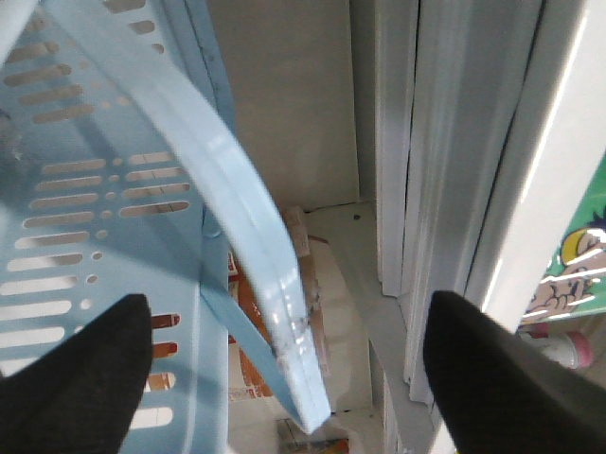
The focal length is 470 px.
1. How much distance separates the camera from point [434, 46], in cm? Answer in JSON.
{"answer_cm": 17.4}
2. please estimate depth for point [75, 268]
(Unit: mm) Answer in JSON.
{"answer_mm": 298}
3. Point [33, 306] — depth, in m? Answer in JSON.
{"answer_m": 0.278}
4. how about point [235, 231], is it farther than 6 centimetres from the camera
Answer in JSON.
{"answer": true}
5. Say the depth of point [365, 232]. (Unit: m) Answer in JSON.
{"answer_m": 0.560}
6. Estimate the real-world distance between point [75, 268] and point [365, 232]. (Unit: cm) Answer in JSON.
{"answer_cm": 34.6}
